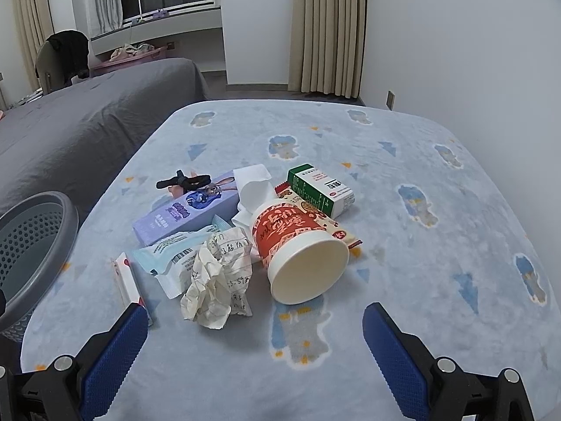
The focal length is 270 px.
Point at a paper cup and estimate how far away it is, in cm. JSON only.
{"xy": [303, 260], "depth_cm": 20.4}
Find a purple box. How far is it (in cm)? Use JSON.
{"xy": [192, 211], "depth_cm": 27.9}
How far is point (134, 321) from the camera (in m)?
0.10
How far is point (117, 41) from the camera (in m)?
1.79
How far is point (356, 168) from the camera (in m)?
0.38
